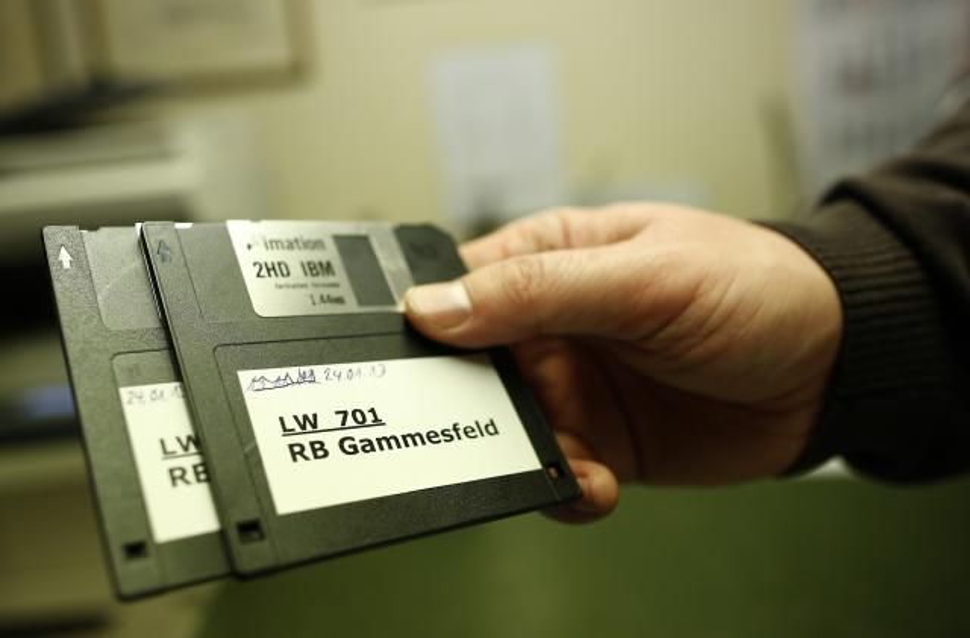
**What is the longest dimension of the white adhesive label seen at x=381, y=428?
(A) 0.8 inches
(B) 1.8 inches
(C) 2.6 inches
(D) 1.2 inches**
(C)

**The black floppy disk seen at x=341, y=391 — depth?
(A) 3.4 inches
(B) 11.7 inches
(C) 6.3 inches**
(B)

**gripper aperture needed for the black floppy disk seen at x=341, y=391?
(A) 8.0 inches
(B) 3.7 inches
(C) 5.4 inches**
(B)

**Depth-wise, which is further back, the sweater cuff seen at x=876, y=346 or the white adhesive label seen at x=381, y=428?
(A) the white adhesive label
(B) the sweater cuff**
(B)

